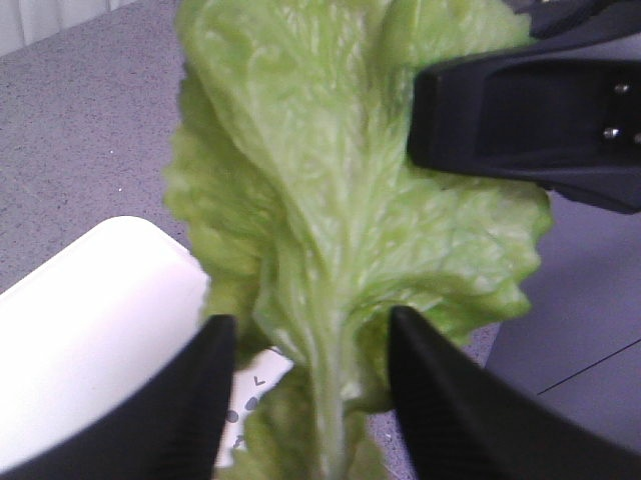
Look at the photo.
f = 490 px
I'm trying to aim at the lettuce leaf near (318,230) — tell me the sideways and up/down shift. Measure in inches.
In its own frame, the gripper should go toward the lettuce leaf near (318,230) by 0.1 inches right and 1.2 inches up.
